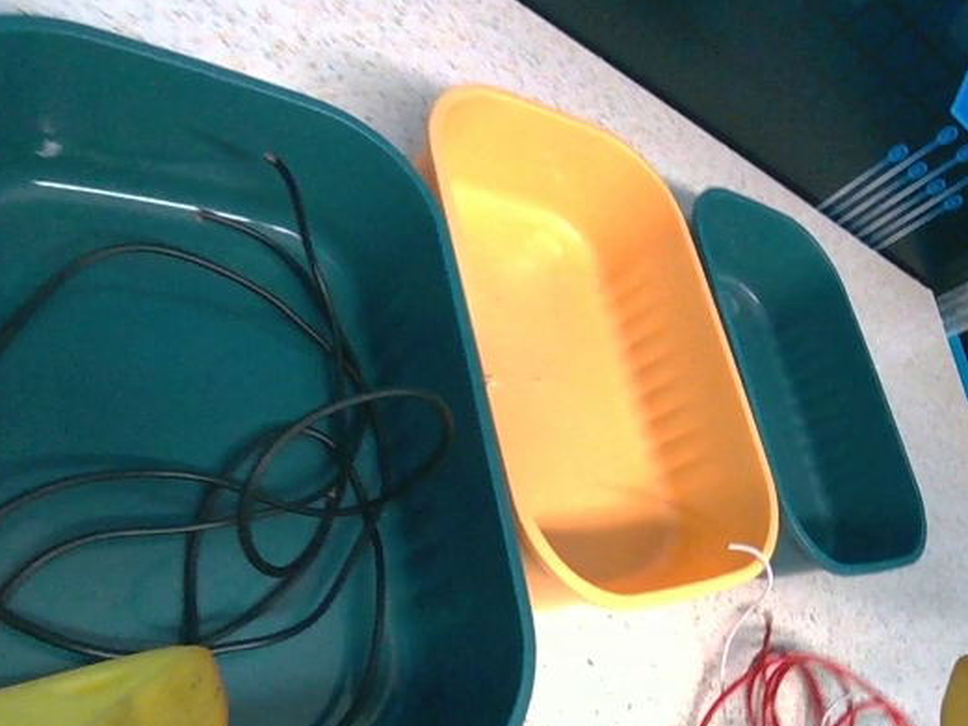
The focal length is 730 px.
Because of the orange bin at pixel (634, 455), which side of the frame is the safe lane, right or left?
left
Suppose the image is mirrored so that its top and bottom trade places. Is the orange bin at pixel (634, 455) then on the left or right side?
right
